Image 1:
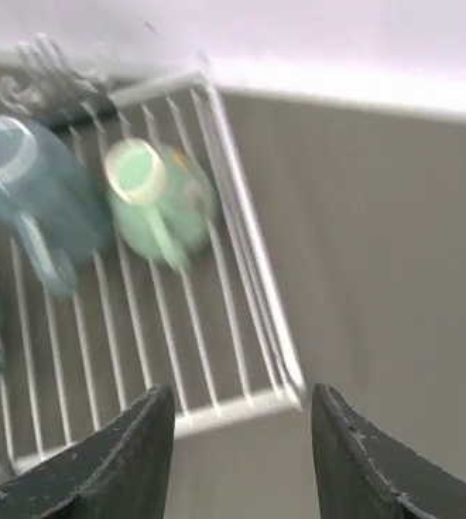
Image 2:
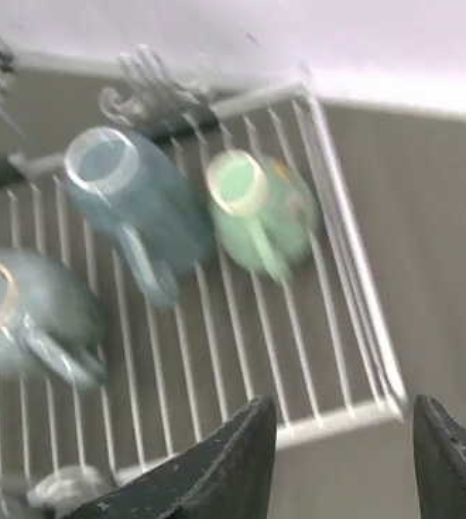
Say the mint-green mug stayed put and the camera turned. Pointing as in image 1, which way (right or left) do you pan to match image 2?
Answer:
left
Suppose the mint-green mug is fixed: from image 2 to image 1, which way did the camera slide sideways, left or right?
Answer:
right
